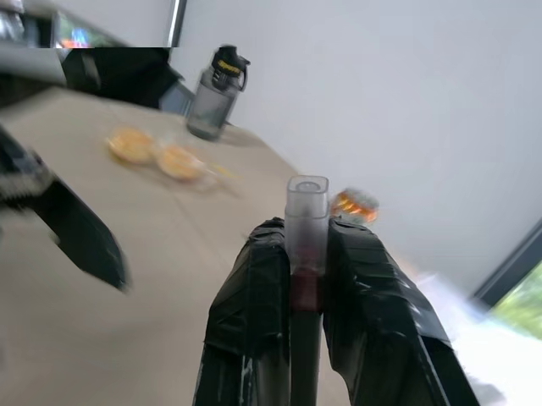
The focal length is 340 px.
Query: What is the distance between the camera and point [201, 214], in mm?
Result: 445
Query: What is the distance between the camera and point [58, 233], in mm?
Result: 182
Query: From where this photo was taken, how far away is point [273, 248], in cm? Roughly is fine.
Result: 8
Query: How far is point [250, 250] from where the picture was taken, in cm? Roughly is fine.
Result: 8
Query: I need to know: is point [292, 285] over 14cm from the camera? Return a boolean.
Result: False
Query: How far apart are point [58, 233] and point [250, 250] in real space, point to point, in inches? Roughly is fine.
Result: 6
